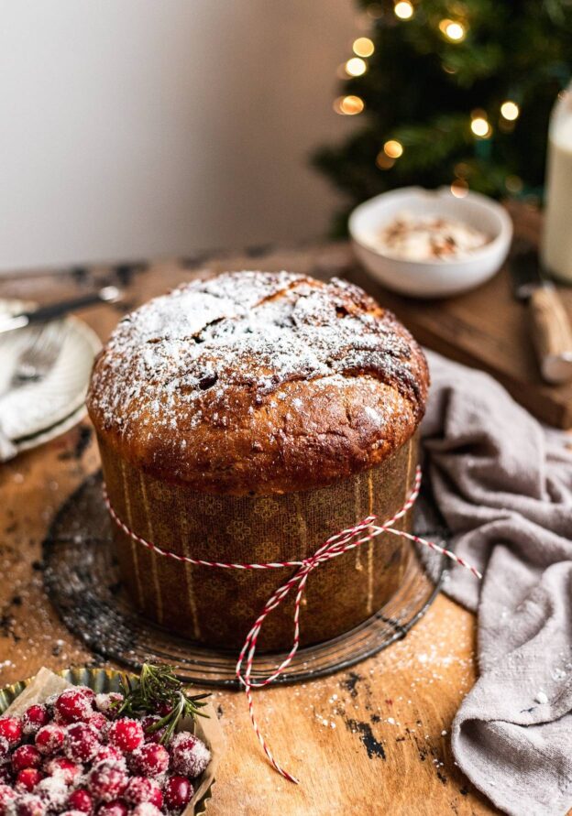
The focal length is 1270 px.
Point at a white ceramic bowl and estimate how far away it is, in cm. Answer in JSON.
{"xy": [432, 269], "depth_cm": 95.9}
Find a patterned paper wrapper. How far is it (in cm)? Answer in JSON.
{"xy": [258, 543], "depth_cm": 67.1}
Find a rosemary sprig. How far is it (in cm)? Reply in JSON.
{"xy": [159, 699], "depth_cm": 62.7}
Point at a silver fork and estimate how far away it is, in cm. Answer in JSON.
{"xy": [39, 353], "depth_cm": 93.2}
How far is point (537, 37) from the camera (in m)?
1.047
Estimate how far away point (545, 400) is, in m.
0.874
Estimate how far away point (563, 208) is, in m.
0.998
